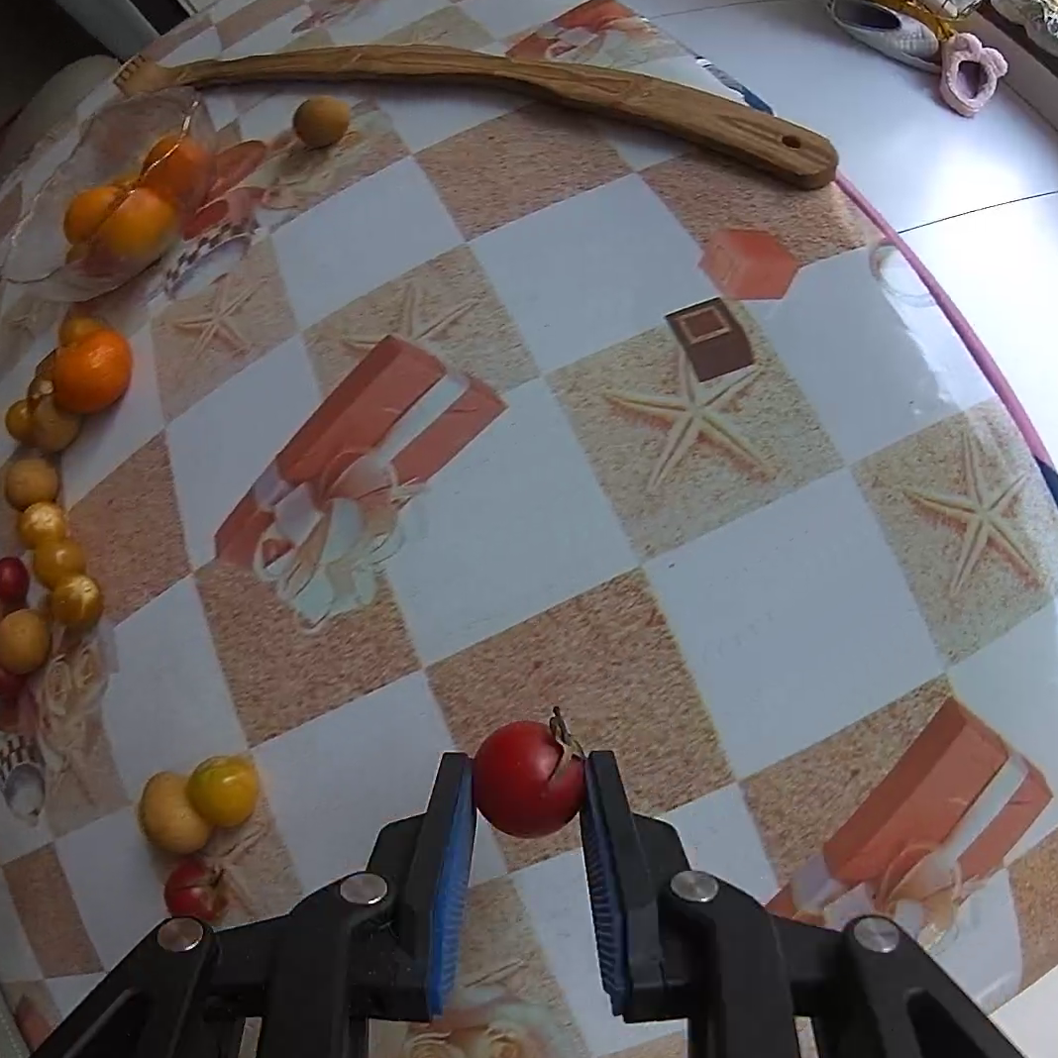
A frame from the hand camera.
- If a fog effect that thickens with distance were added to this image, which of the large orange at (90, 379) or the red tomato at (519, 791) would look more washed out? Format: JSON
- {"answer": "the large orange"}
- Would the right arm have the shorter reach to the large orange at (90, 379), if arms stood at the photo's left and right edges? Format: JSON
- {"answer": "no"}
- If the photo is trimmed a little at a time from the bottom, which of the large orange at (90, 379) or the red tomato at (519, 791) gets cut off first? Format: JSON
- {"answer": "the red tomato"}
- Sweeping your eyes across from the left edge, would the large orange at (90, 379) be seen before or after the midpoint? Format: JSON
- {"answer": "before"}
